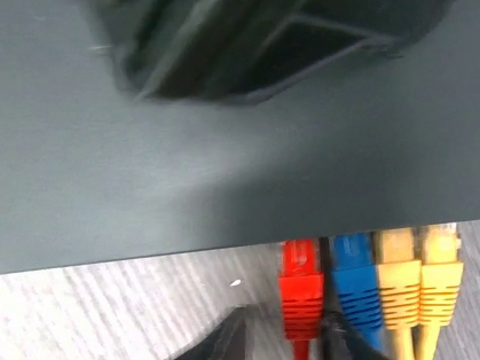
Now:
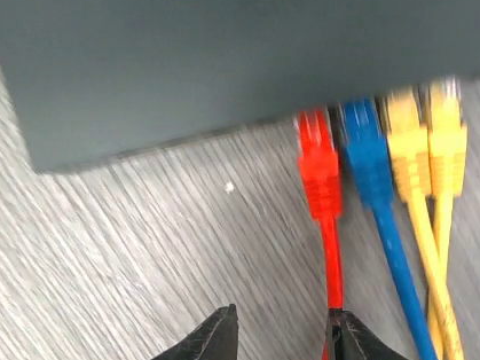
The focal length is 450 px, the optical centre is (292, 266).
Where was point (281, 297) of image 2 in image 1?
out of view
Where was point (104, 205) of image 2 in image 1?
[102, 286]
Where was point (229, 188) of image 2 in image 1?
[235, 284]
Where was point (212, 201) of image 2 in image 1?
[215, 294]
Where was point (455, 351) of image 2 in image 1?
out of view
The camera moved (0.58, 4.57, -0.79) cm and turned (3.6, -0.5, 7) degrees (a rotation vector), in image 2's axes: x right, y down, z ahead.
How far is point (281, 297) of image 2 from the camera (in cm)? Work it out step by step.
In image 1: out of view, so can't triangulate
Depth by eye ≈ 16.9 cm
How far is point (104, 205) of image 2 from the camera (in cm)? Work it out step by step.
In image 1: (102, 286)
Lens distortion: small
With the camera's turn undone = (102, 286) rotated by (-3.6, 0.5, -7) degrees = (111, 337)
Disparity in y = 337 - 205 = 132 px
Pixels from centre = 337 - 266 = 71 px
Depth = (focal length × move down - pixels from centre × move ahead) / disparity = (450 × 4.57 - 71 × (-0.79)) / 132 = (2056.5 - (-56.09)) / 132 = 2112.59 / 132 = 16.0 cm
